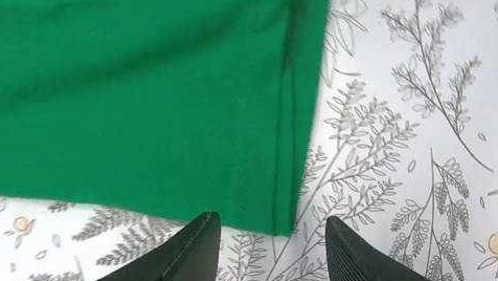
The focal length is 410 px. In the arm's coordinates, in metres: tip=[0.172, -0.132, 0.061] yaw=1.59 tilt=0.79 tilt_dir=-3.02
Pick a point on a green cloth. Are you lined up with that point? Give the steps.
Green cloth: pixel (133, 59)
Where the gripper would land if lowered straight down: (280, 202)
Gap right in the picture ≈ -0.070 m
Gap up in the picture ≈ 0.067 m
Picture right, in the arm's axes = (cos(yaw), sin(yaw)) = (cos(1.59), sin(1.59)) = (-0.019, 1.000)
Picture up, in the arm's axes = (-sin(yaw), cos(yaw)) = (-1.000, -0.019)
Move = gap right * picture right + gap up * picture up = -0.070 * (-0.019, 1.000) + 0.067 * (-1.000, -0.019) = (-0.066, -0.071) m
New position = tip + move = (0.172, -0.132) + (-0.066, -0.071) = (0.106, -0.203) m
Distance to move = sqrt((-0.066)^2 + (-0.071)^2) = 0.097 m
Lined up (within 0.02 m)? 0.097 >= 0.02, so no
